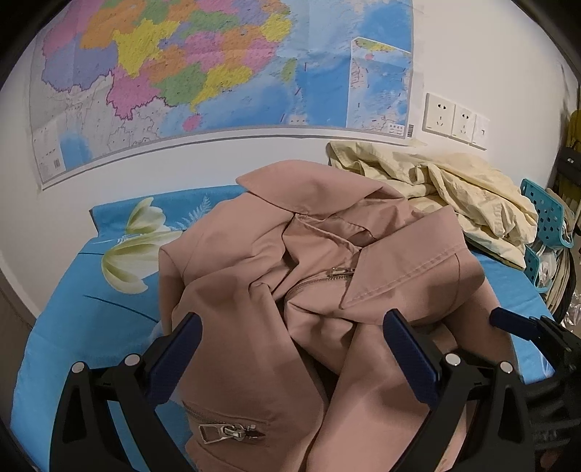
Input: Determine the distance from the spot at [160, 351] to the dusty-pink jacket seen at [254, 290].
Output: Straight-line distance, the spot at [160, 351] to the dusty-pink jacket seen at [254, 290]: 109 millimeters.
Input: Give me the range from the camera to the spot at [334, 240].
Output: Seen from the camera, the spot at [334, 240] lies at a depth of 212 millimeters.
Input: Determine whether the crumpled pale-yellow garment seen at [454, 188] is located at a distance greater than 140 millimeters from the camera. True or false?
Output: true
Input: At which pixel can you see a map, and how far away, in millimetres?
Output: [218, 72], 264 millimeters
